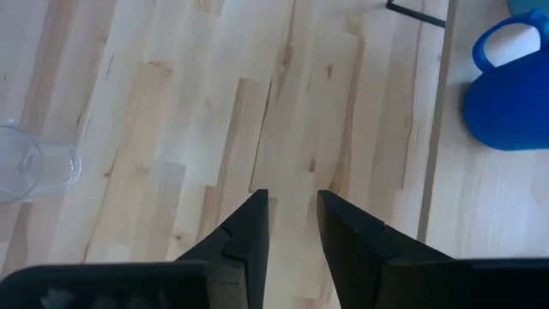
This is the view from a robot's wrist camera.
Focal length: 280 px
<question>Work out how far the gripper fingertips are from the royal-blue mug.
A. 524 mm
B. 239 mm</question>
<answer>B</answer>
